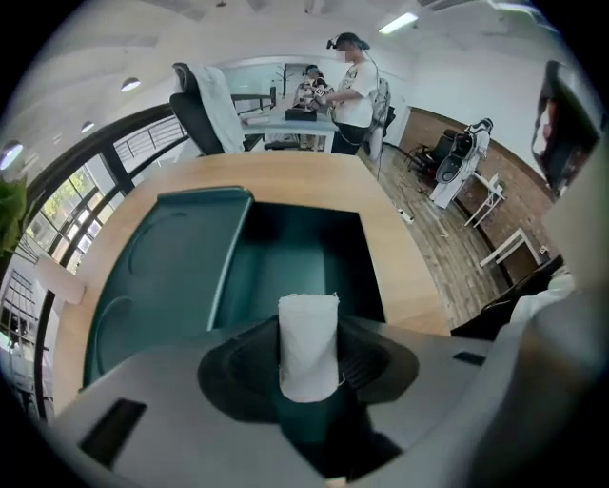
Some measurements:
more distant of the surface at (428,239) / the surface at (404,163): the surface at (404,163)
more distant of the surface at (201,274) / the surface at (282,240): the surface at (282,240)
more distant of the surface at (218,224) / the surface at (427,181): the surface at (427,181)
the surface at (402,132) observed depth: 2.85 meters
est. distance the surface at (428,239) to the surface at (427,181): 1.81 meters
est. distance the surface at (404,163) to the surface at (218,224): 3.80 meters
